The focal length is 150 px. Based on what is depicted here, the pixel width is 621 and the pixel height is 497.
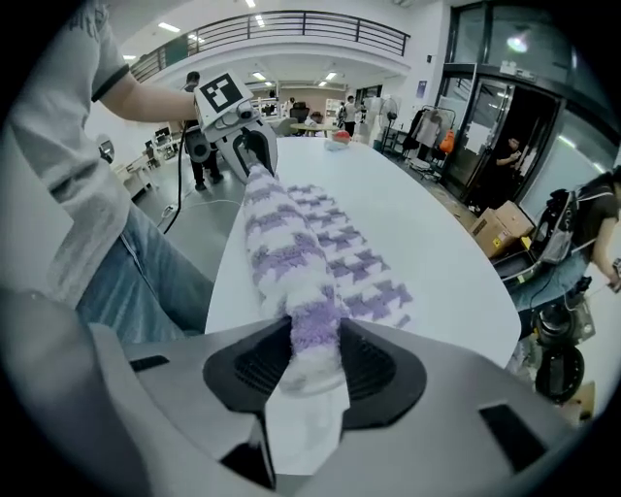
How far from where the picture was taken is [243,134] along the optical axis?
212 mm

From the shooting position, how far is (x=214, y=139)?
7.15 inches

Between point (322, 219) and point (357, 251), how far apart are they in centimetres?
9.6

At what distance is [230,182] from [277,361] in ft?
9.144

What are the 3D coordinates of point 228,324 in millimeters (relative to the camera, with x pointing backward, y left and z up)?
(-159, 109, -98)

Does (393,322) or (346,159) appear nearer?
(393,322)

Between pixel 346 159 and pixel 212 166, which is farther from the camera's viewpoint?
pixel 212 166

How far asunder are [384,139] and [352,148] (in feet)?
4.278

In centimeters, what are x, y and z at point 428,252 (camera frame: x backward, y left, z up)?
(-24.2, -22.1, -1.0)

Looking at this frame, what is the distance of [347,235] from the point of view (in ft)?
0.850

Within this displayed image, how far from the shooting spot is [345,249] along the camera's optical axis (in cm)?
23.8

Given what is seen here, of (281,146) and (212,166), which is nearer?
(281,146)

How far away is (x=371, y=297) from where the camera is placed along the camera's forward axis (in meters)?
0.186

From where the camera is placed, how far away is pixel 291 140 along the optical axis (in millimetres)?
795

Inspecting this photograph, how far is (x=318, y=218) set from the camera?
286mm

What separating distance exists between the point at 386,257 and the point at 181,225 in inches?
91.70

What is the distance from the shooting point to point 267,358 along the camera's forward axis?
0.071 m
